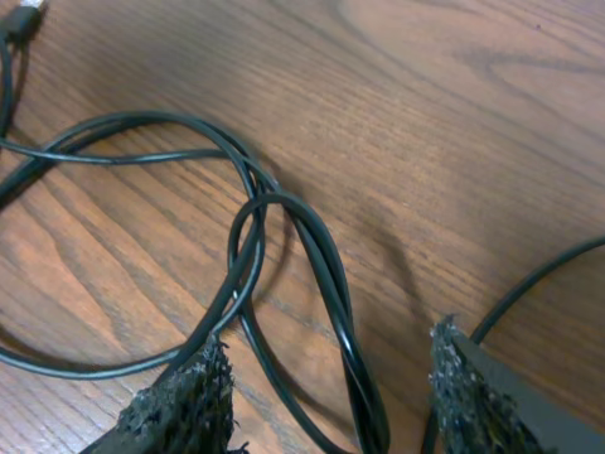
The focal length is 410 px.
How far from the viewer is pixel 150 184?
0.693 feet

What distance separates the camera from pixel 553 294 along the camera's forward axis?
181 mm

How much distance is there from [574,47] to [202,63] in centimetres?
23.4

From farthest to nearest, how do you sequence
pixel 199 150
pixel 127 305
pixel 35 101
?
pixel 35 101 → pixel 199 150 → pixel 127 305

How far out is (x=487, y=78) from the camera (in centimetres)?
23.9

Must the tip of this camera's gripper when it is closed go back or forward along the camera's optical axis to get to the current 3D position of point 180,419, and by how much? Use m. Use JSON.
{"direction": "back", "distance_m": 0.026}

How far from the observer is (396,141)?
0.220 m

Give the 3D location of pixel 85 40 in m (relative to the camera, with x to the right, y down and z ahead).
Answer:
(-0.136, -0.117, 0.260)

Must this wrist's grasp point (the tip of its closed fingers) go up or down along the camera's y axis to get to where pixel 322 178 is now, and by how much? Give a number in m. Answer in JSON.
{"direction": "up", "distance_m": 0.059}

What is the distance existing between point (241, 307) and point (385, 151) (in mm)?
110

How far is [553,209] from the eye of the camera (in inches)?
7.86

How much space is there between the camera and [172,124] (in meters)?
0.229

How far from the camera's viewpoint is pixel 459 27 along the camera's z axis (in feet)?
0.852

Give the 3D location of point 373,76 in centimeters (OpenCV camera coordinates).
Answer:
(4.3, -9.0, 24.1)

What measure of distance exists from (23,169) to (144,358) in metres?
0.122

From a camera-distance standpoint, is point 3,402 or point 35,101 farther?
point 35,101

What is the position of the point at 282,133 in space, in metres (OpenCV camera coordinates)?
(-0.010, -0.051, 0.224)

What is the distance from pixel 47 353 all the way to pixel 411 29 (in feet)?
0.876

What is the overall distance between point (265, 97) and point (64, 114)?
11.3 cm

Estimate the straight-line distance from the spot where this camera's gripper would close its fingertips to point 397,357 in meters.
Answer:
0.087

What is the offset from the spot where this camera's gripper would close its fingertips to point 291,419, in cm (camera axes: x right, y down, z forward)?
(-0.8, 4.2, 6.7)

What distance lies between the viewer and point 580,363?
16.7 cm

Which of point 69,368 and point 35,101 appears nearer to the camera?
point 69,368

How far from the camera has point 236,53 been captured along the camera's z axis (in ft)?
0.826

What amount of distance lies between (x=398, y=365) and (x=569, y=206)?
0.396 ft

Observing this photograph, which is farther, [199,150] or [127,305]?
[199,150]

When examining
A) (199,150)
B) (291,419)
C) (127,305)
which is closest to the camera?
(291,419)
